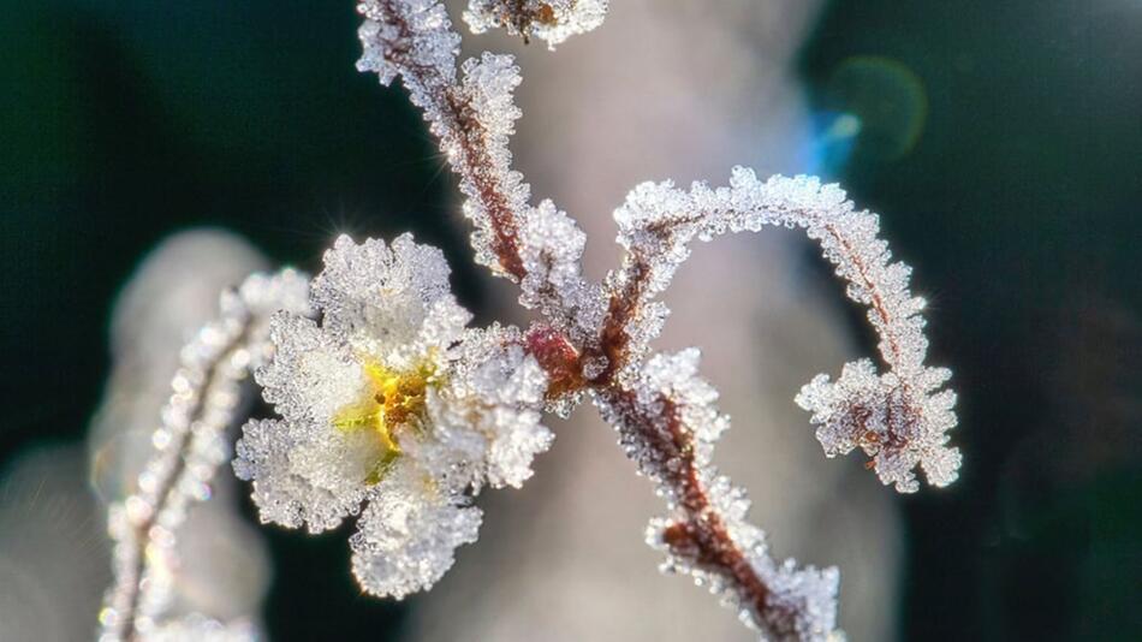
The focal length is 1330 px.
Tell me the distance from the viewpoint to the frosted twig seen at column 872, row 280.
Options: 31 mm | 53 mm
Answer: 53 mm
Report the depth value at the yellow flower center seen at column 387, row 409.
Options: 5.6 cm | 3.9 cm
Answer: 5.6 cm
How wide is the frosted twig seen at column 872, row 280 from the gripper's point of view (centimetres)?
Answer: 1.6 cm
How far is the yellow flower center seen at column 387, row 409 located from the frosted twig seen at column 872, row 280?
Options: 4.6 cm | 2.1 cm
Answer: 2.1 cm
